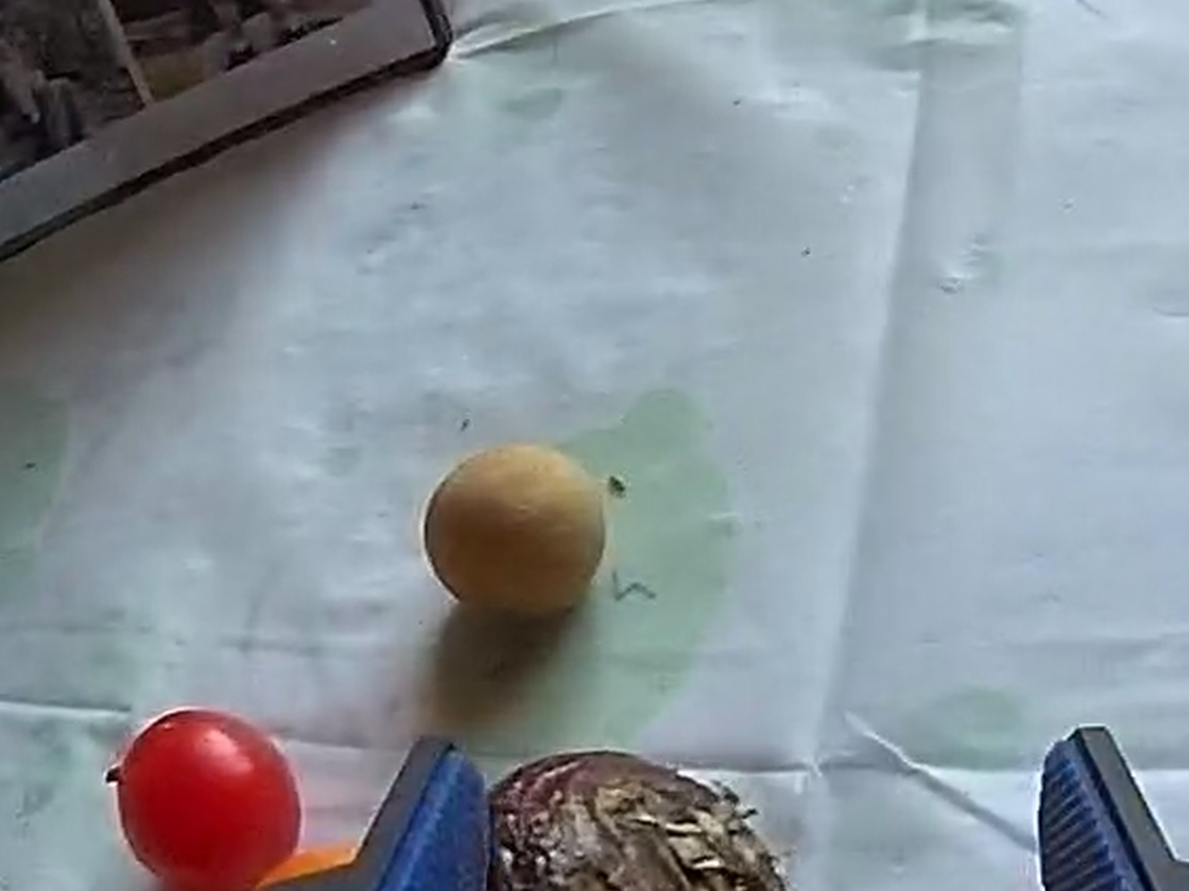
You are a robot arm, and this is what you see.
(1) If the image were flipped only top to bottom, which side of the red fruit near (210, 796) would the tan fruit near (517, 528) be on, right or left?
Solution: Right.
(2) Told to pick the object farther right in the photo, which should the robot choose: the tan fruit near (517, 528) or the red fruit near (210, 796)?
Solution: The tan fruit.
